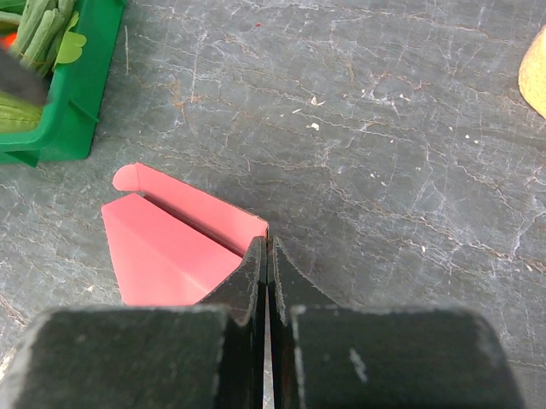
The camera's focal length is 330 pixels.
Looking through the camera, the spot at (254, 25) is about 33.1 centimetres away.
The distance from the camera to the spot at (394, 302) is 22.9 centimetres.
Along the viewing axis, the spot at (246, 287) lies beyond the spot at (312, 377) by 6.0 centimetres.
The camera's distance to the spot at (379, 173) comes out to 25.9 centimetres.
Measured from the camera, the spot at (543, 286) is 21.4 centimetres away.
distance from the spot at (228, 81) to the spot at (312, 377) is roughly 31.9 centimetres
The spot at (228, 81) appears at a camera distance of 31.6 centimetres.
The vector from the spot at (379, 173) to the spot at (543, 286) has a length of 12.9 centimetres.
